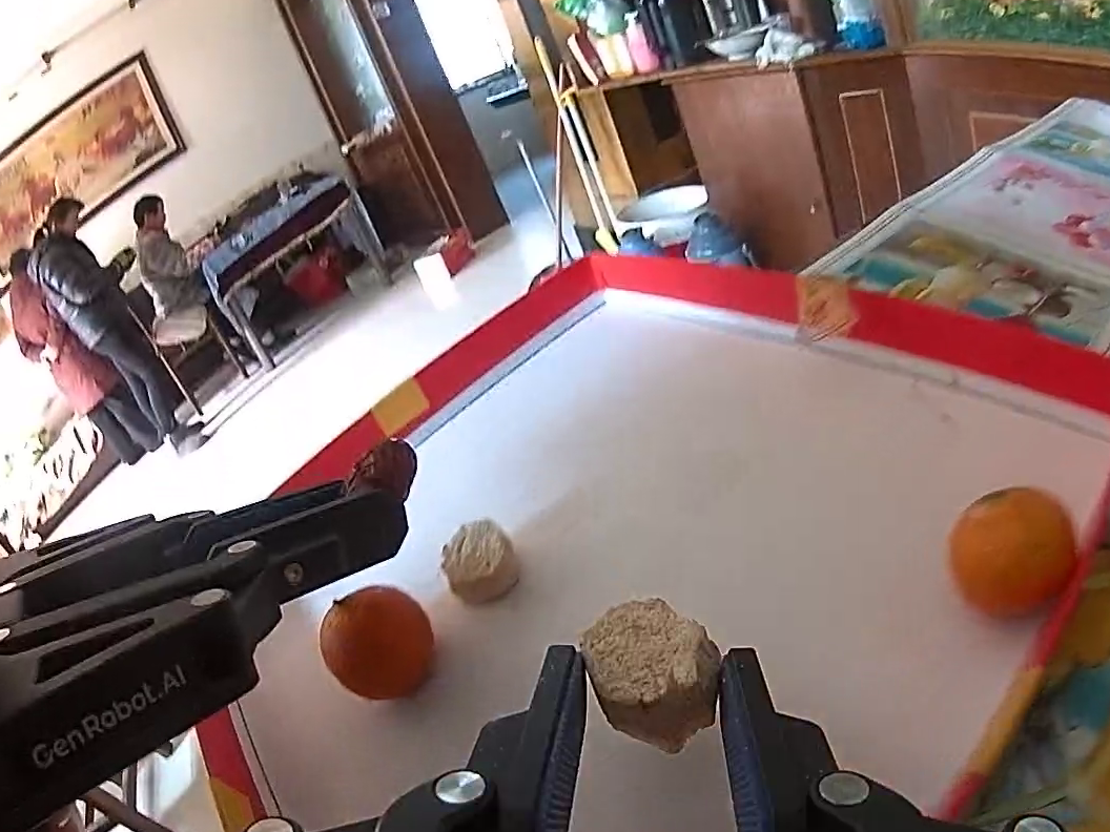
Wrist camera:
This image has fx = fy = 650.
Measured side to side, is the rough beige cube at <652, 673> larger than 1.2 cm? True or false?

True.

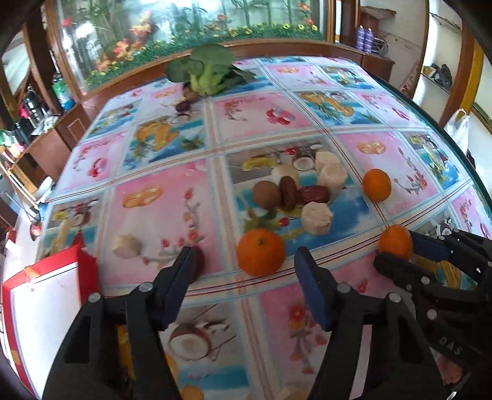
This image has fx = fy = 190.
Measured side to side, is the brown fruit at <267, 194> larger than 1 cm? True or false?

True.

